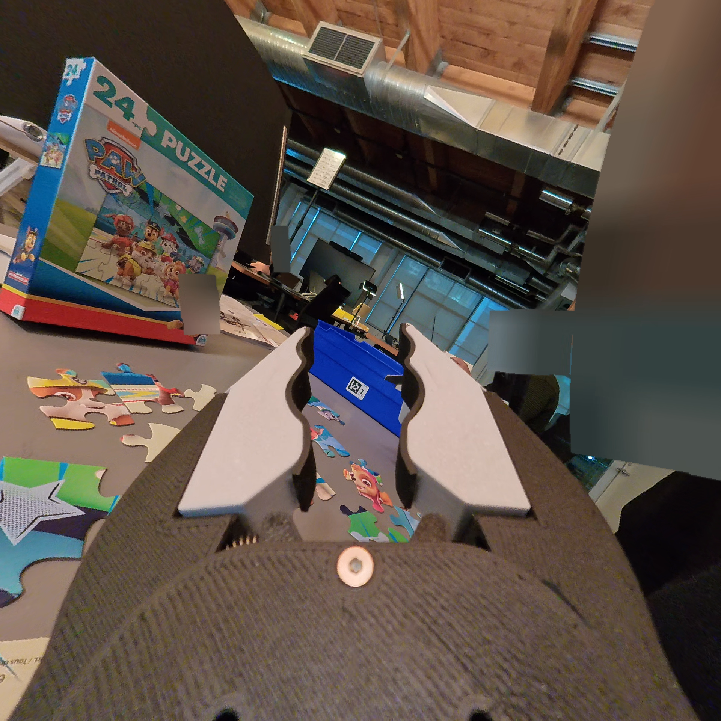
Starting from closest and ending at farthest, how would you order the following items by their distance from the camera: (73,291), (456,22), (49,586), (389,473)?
(49,586)
(73,291)
(389,473)
(456,22)

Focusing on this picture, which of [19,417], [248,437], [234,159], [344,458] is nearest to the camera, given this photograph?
[248,437]

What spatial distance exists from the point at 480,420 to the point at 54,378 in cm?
28.9

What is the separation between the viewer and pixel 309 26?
3.147 meters

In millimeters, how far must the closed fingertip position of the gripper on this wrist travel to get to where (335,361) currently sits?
452

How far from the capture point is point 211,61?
38.9cm

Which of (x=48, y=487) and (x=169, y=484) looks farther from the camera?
(x=48, y=487)

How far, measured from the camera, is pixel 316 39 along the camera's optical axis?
2708 mm

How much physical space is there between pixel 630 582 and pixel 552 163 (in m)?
3.091

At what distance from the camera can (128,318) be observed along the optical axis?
1.021 feet

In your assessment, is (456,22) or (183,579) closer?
(183,579)

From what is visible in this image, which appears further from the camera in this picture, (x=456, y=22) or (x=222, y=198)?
(x=456, y=22)

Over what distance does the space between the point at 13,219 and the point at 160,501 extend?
3.965 meters

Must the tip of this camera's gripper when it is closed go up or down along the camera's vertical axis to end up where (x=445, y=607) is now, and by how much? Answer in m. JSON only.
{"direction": "down", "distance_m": 0.052}

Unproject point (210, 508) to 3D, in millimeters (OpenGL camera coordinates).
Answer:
(-31, -31, -62)

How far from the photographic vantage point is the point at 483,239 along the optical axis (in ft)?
15.445

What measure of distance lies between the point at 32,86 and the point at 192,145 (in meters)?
0.115

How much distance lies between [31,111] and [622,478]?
14.243 feet

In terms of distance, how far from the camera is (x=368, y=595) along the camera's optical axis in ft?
0.154

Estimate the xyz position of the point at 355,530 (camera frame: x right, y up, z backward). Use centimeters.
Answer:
(-0.4, -14.2, -25.3)

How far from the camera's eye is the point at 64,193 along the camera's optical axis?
0.240 metres

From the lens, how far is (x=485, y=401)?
91mm

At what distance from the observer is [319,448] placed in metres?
0.348

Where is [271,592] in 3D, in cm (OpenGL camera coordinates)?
(-1.4, -3.6, -4.7)

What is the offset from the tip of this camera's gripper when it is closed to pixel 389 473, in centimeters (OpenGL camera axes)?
(3.8, -16.1, -24.1)

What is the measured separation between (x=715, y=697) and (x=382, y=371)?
45.8cm

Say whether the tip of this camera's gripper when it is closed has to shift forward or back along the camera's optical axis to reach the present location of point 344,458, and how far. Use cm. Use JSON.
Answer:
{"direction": "forward", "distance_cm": 20.6}
